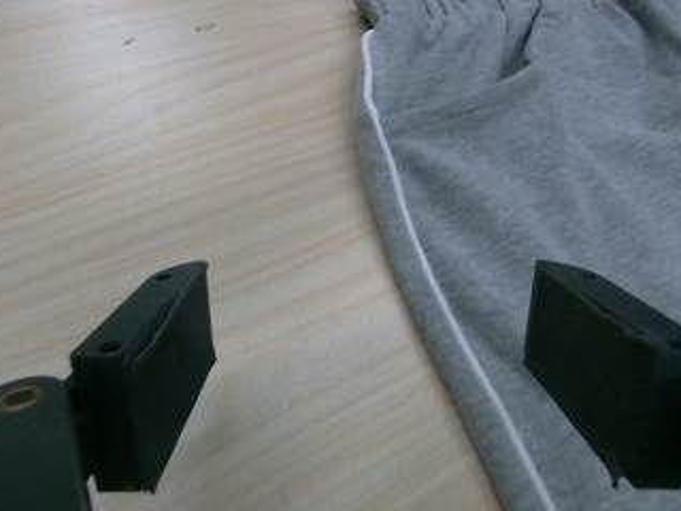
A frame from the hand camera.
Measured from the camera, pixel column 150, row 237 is 0.148 m away.
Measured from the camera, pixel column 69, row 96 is 0.173 m away.
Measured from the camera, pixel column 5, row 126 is 0.162 m away.
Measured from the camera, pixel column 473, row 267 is 0.159 m away.
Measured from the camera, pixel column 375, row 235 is 0.160 m away.
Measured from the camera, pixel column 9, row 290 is 0.133 m away.
